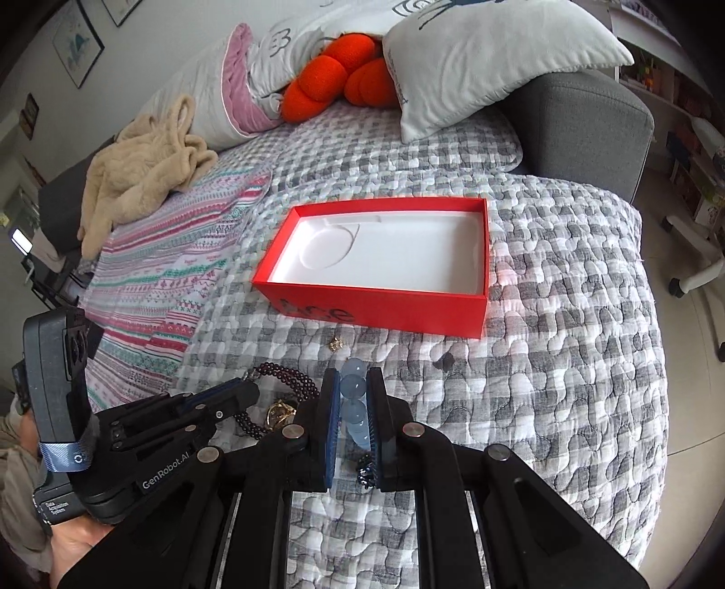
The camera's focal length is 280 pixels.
What depth does the camera see the spot at pixel column 388, row 226 at? No need to be exact. Tell me briefly. Somewhere near 234 millimeters.
What depth does the camera see the spot at pixel column 262, row 312 at? No need to be exact. Tell me briefly. Somewhere near 279 millimeters.
What depth does the camera see the spot at pixel column 350, row 268 at? No need to be exact. Tell me briefly. Somewhere near 226 millimeters.
What depth does the camera see the spot at pixel column 279, row 354 at? No need to be exact. Tell me briefly. Somewhere near 246 millimeters.
What depth does the camera see the spot at pixel column 380, row 74 at? No need to be exact. Tell me briefly. Somewhere near 433 millimeters.
What depth does the camera see the spot at pixel column 242, row 446 at? No need to be exact. Tell me briefly. Somewhere near 203 millimeters.
What depth would a depth sensor at the camera report for the spot at pixel column 473, row 350? No need to be exact. Tell me briefly. 193 millimeters.
